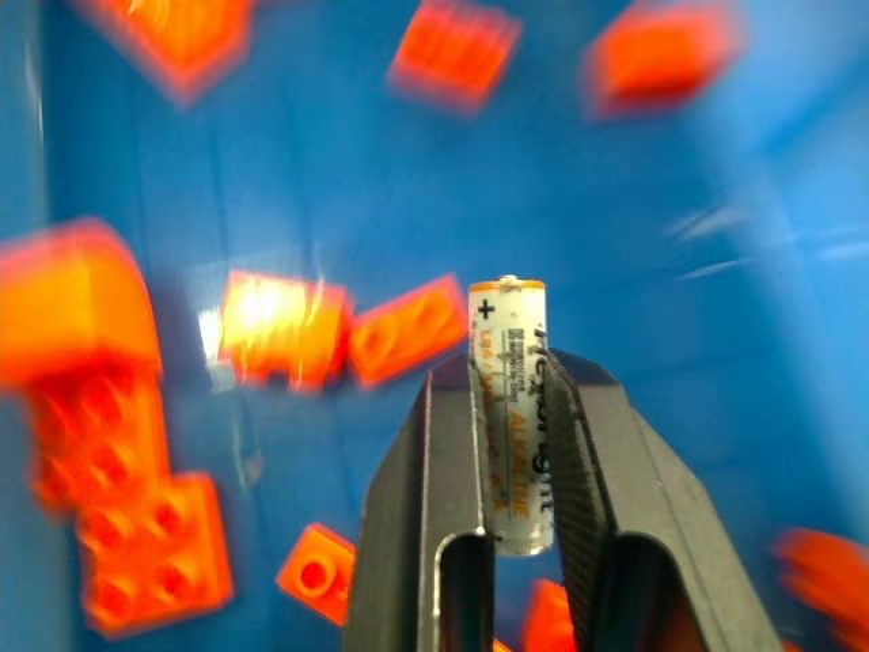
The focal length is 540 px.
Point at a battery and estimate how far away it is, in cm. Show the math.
Position in the image: (508, 306)
Edges: (506, 276), (516, 553)
Size in the image = √((516 - 506)² + (553 - 276)²) = 277 px
Real size ≈ 4.9 cm
Depth = focal length · real size / size in the image = 540 · 4.9 / 277 = 9.6 cm
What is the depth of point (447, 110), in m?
0.173
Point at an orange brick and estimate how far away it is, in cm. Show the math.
Position in the image: (412, 329)
Edges: (394, 300), (423, 362)
Size in the image = √((423 - 394)² + (362 - 300)²) = 68 px
Real size ≈ 2.0 cm
Depth = focal length · real size / size in the image = 540 · 2.0 / 68 = 15.9 cm
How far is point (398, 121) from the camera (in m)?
0.172
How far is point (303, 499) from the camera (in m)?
0.141
